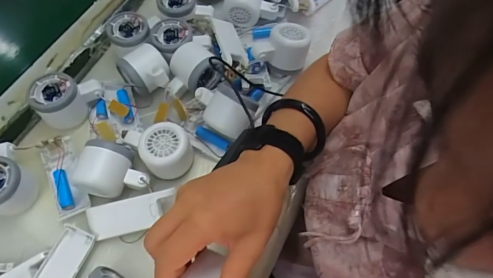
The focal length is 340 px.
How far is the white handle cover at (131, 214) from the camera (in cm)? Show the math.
Edges: (86, 215), (175, 193)
Physical size ~ 10.6 cm
Size in pixels = sqrt((175 - 86)**2 + (215 - 193)**2) = 92 px
Distance from the camera = focal length * physical size / size in pixels = 340 * 10.6 / 92 = 39.2 cm
